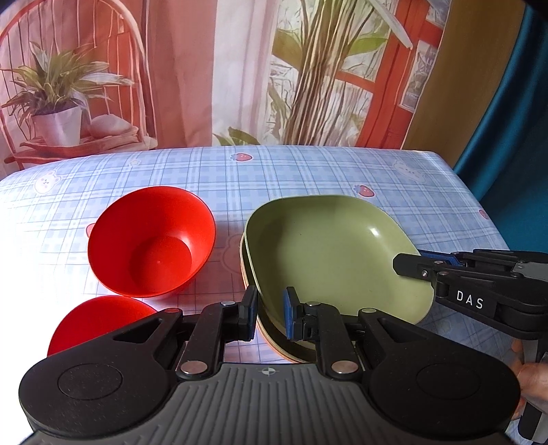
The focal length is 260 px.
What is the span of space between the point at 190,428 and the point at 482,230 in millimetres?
476

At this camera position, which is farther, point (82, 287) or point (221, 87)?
point (221, 87)

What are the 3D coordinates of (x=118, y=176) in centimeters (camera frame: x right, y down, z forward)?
(-19.6, -6.9, 29.4)

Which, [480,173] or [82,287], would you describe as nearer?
[82,287]

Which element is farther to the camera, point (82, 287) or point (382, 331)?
point (82, 287)

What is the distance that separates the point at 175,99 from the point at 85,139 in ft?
0.643

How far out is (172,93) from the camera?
1.159 feet

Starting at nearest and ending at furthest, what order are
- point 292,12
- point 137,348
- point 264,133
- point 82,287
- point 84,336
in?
point 137,348 < point 84,336 < point 82,287 < point 292,12 < point 264,133

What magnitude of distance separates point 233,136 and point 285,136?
0.094 metres

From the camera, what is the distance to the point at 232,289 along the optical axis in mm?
217

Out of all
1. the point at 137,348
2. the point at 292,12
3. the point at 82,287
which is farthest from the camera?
the point at 292,12

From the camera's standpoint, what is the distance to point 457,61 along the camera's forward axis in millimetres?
300

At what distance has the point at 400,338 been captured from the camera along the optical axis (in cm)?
7.4

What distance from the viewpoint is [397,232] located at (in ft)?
0.705

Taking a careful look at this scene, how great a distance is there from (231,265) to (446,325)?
0.779 feet

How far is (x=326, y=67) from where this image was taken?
0.339 m

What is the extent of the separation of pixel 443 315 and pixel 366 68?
37.3 centimetres

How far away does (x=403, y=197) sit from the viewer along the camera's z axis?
13.33 inches

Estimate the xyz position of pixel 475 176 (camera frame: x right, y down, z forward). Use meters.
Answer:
(0.512, -0.131, 0.476)

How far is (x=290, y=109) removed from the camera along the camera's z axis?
0.400 metres

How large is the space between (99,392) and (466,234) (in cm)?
44.0

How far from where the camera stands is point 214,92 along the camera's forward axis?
364mm

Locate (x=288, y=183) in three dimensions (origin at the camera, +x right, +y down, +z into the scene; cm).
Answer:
(2.5, -5.7, 31.9)
